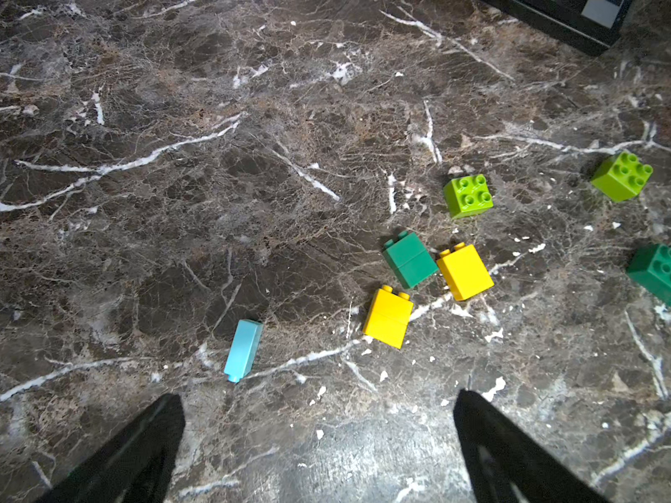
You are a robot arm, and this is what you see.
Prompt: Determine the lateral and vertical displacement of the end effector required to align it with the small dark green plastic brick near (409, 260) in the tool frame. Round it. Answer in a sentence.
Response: In the gripper's own frame, pointing the fingers straight at the small dark green plastic brick near (409, 260) calls for a shift of 8 cm right and 4 cm down.

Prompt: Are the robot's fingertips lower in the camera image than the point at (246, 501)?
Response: No.

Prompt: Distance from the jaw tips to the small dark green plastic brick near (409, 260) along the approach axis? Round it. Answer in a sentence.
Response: For the fingertips to be even with the small dark green plastic brick near (409, 260), the arm must advance 16 cm.

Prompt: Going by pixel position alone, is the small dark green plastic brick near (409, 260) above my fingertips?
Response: Yes.

